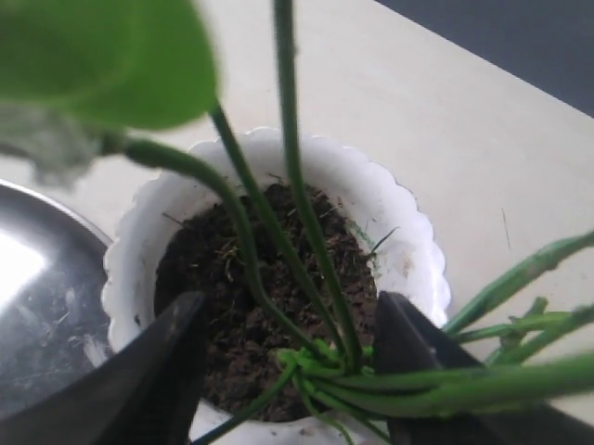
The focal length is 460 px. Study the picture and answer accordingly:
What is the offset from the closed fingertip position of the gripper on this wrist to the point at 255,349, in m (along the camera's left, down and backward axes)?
(0.016, 0.027, -0.065)

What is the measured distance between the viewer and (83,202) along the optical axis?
25.5 centimetres

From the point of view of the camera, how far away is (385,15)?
36.3 cm

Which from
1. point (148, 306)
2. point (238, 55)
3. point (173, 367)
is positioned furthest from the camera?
point (238, 55)

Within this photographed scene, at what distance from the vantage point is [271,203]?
0.683 feet

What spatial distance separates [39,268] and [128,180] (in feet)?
0.22

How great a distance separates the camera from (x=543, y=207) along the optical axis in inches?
11.97

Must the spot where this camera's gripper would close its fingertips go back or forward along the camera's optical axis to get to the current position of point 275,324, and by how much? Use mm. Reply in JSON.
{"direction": "forward", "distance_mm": 72}

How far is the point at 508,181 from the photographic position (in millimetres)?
309

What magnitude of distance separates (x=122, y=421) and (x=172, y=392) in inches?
1.00

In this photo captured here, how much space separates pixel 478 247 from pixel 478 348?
0.201 feet

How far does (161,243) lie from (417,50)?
258 millimetres

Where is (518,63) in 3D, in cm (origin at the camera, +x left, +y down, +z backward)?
(-17.6, -11.0, -36.5)

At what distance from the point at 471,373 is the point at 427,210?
0.22 meters

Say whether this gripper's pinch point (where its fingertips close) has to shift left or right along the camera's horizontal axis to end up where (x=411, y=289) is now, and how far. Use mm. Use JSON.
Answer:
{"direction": "right", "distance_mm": 46}

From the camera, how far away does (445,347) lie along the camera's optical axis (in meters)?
0.09

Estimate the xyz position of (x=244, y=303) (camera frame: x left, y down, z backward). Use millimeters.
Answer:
(22, 43, -194)

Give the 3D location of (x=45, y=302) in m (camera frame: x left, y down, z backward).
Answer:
(0.121, 0.049, -0.223)

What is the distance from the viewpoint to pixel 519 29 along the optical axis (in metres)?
0.37

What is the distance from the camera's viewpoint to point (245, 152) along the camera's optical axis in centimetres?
19.5

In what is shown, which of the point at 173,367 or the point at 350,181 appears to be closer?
the point at 173,367

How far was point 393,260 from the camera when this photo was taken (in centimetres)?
18.7

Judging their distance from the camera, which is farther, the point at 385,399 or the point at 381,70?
the point at 381,70

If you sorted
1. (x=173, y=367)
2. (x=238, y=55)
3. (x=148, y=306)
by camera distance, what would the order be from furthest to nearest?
(x=238, y=55)
(x=148, y=306)
(x=173, y=367)

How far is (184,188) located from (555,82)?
314 millimetres

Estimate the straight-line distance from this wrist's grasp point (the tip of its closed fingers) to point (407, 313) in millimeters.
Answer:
32
